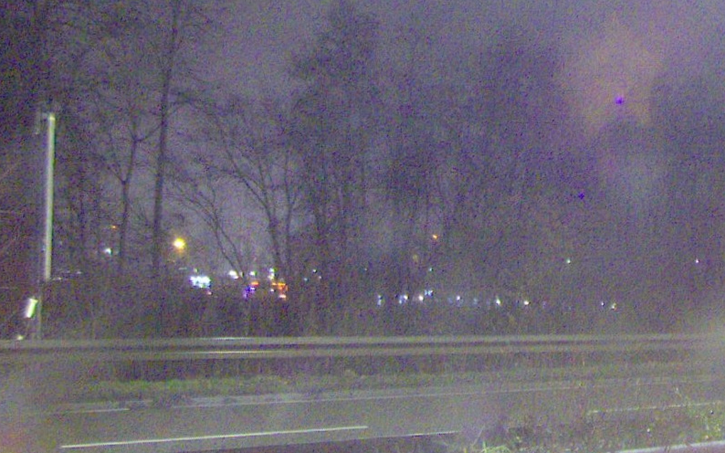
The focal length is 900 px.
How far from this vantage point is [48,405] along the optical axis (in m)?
12.3

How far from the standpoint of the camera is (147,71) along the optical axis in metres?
40.1

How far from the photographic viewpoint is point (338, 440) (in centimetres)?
848

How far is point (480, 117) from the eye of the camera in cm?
3861

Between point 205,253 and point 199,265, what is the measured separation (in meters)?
0.59

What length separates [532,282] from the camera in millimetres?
20128

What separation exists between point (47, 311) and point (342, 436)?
21.3ft

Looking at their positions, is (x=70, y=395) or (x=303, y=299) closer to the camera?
(x=70, y=395)

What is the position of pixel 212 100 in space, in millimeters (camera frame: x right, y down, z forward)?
(-6677, -5517, 44316)

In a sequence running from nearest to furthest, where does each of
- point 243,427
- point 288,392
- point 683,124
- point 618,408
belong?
point 618,408 → point 243,427 → point 288,392 → point 683,124

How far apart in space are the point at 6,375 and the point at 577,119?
38.8 meters

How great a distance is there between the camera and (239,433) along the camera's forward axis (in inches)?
362

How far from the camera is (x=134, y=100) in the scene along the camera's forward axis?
39752 mm

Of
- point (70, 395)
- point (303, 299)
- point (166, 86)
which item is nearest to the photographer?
point (70, 395)

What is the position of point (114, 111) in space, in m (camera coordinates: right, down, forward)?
(-9.71, -4.38, 39.40)

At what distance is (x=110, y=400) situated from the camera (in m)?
12.7

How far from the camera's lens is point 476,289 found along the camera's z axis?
21129mm

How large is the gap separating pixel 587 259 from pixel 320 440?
1405 centimetres

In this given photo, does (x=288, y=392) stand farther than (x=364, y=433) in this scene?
Yes

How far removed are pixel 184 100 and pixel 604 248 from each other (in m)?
27.6

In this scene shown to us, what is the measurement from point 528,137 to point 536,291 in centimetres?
2342

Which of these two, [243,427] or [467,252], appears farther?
[467,252]

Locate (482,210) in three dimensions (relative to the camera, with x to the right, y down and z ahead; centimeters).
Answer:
(321, -41, 2391)
